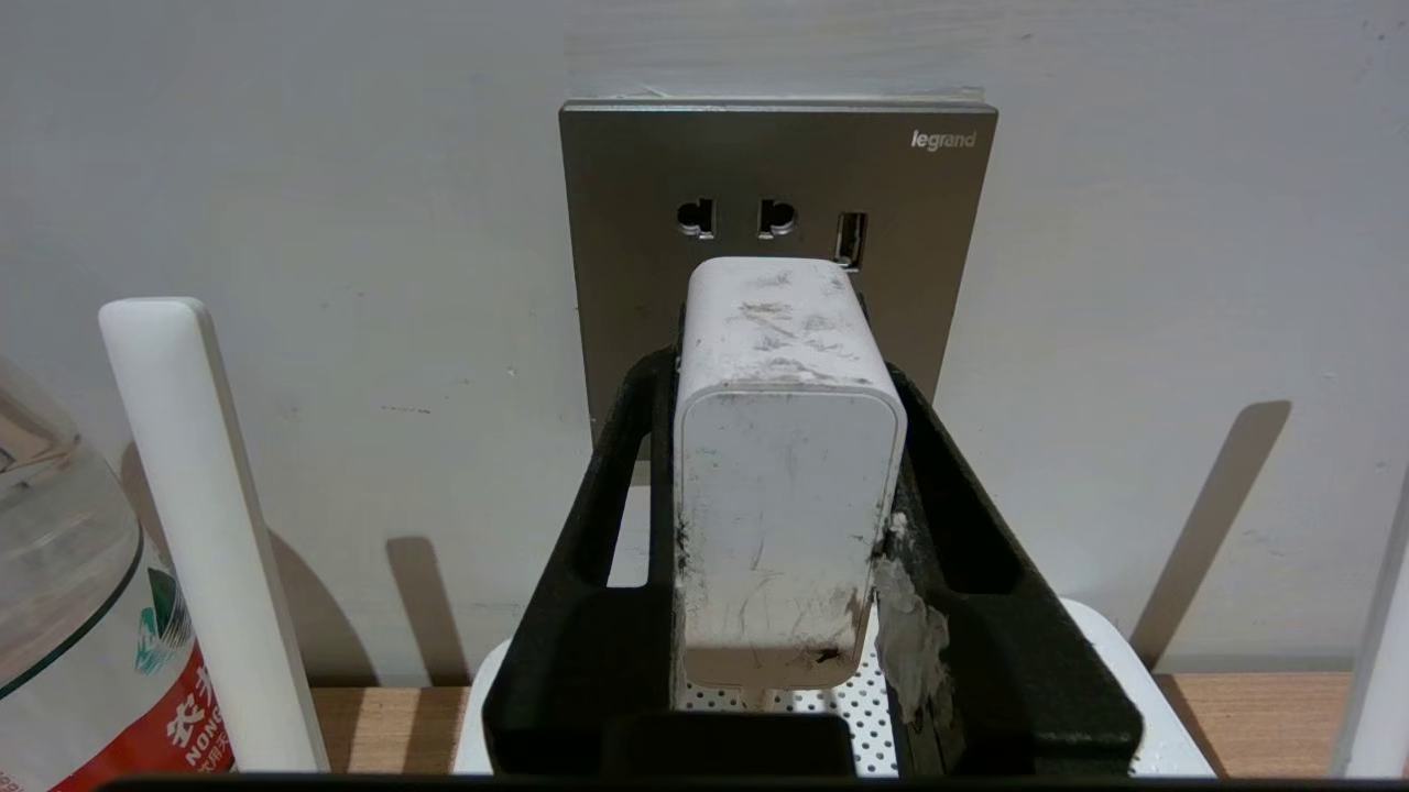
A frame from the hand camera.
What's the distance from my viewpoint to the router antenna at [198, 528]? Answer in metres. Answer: Around 0.115 m
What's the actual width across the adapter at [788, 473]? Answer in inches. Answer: Around 1.2 in
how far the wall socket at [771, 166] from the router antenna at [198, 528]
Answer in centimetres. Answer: Around 12.4 cm
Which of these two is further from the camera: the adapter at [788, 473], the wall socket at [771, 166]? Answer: The wall socket
